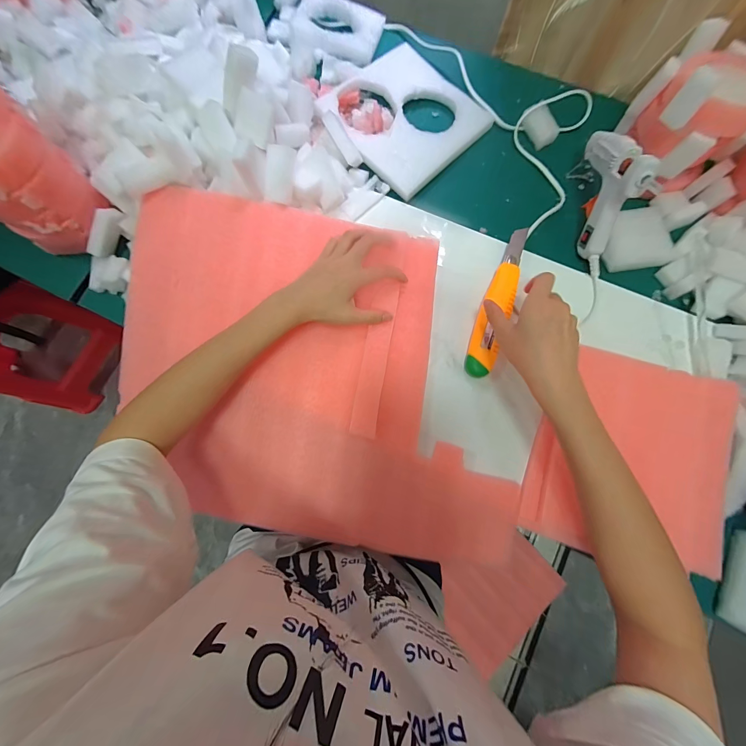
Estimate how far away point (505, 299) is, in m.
0.36
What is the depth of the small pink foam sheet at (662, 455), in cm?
33.5
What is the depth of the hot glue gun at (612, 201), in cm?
35.8
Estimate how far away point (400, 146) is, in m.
0.42
